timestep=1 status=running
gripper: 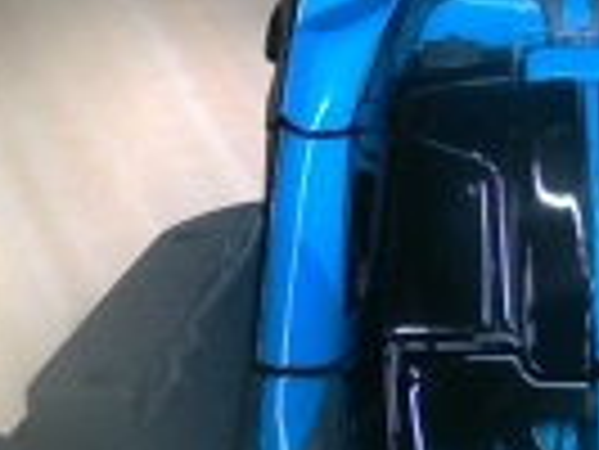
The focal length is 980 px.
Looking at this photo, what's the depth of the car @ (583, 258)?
Close to 0.072 m.
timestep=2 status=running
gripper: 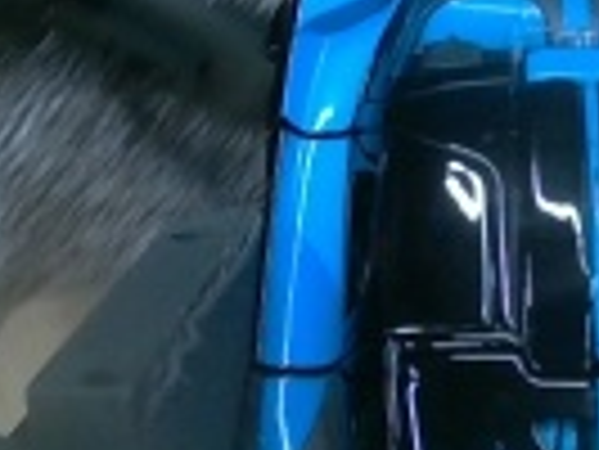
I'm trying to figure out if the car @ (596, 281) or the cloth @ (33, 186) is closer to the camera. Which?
Going with the car.
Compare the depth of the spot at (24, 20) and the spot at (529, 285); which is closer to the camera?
the spot at (529, 285)
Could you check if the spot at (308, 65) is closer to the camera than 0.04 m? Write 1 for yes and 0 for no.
0
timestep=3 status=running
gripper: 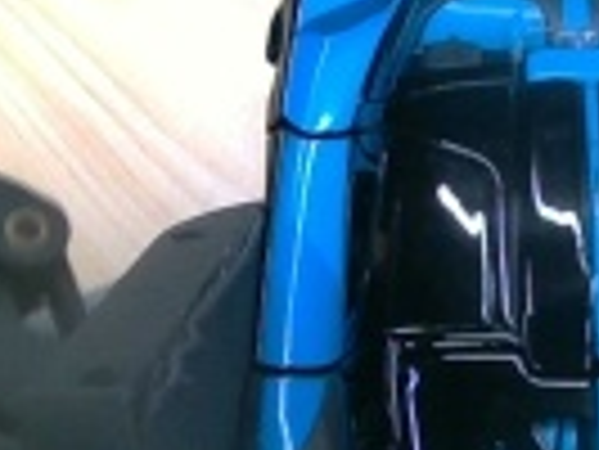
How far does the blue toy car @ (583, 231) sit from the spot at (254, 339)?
approx 0.029 m
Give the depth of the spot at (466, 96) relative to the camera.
About 0.081 m.
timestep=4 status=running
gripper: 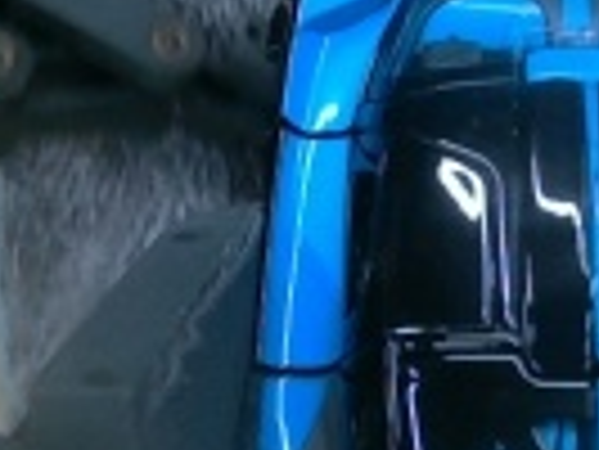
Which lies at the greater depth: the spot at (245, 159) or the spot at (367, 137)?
The spot at (245, 159) is farther.
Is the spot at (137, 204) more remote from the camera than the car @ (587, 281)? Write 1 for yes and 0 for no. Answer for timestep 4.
1
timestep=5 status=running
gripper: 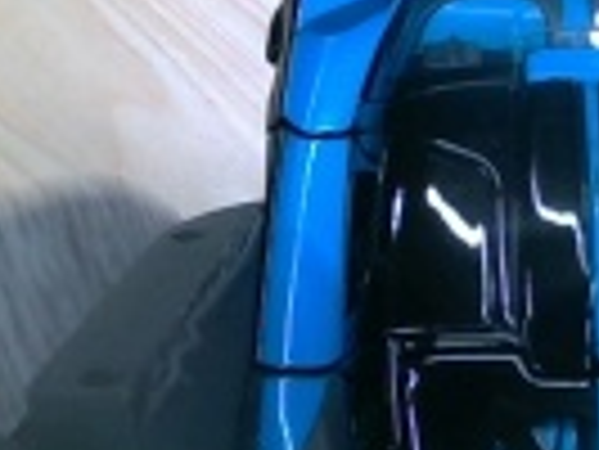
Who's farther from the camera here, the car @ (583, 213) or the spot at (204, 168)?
The spot at (204, 168) is further away.
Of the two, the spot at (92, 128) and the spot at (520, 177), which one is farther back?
The spot at (92, 128) is the farther one.
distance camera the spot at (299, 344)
Estimated at 0.080 m.
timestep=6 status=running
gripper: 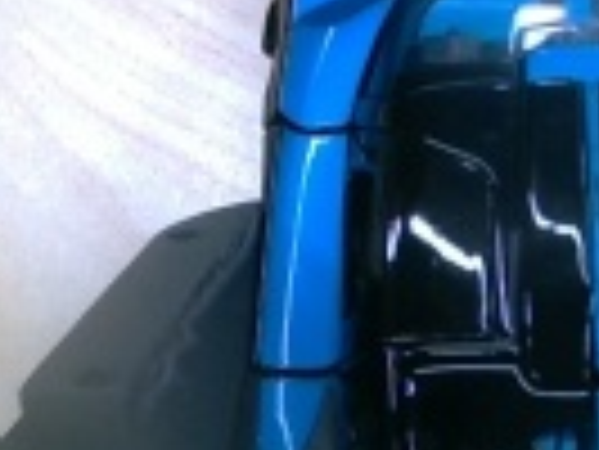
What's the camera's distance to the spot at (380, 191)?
That's 0.081 m.
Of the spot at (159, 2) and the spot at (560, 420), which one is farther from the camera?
That's the spot at (159, 2).
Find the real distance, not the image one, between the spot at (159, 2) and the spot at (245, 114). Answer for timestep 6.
Around 0.023 m.
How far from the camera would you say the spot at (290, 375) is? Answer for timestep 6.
I'd estimate 0.081 m.
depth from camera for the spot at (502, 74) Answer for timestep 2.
Roughly 0.082 m from the viewpoint.
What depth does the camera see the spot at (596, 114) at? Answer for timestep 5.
The spot at (596, 114) sits about 0.077 m away.
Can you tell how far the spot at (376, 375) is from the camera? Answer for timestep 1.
The depth is 0.075 m.
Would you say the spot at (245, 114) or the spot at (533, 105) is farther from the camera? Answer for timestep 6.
It's the spot at (245, 114).
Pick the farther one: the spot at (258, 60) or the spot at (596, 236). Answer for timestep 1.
The more distant is the spot at (258, 60).
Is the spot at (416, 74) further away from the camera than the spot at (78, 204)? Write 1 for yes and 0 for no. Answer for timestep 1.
0
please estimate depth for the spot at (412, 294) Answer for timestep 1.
Roughly 0.076 m from the viewpoint.
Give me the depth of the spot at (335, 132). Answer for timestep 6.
0.086 m from the camera.
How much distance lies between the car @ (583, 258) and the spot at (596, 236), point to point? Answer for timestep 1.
That's roughly 0.002 m.
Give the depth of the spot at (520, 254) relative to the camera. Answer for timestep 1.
About 0.074 m from the camera.
